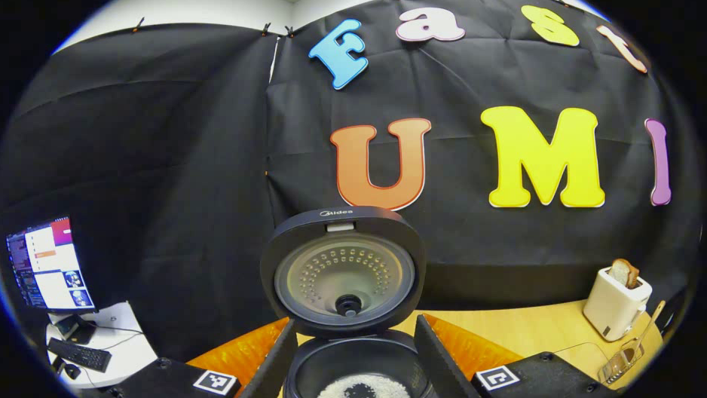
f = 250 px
- Could you estimate how far the spot at pixel (369, 212) is from the camera?
- Approximately 10.0 inches.
- How far apart are the spot at pixel (478, 175) and the spot at pixel (377, 267) in real space, point to point?
- Approximately 15.8 inches.
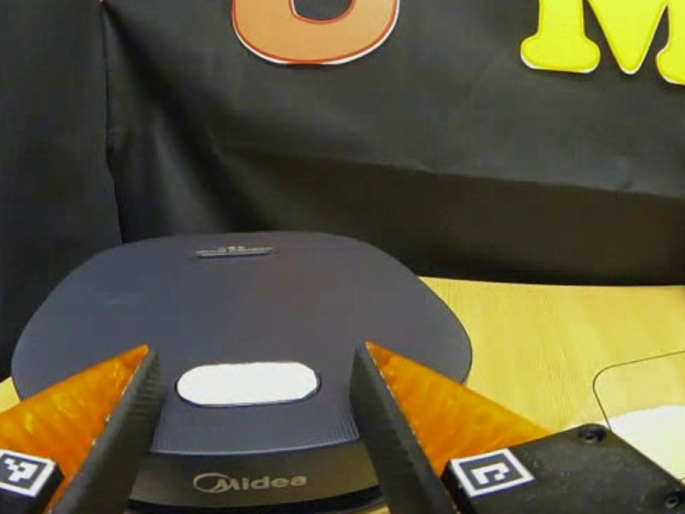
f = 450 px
- Could you estimate how far the spot at pixel (386, 21) is from the camera?
- Approximately 20.3 inches.
- How far apart are the spot at pixel (398, 481) and the spot at pixel (371, 82) in real space, point to point?
- Approximately 22.1 inches.
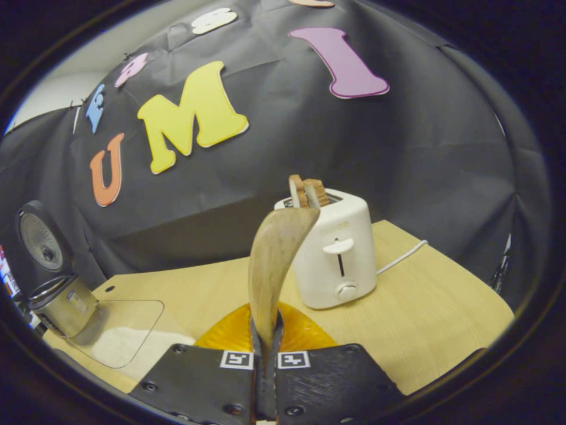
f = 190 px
- Could you estimate how far the spot at pixel (377, 169) is from the camera?
- Approximately 16.5 inches.
- How far apart are the spot at pixel (238, 215) and the spot at pixel (145, 163) in real space, point to point?
- Approximately 15.4 inches.
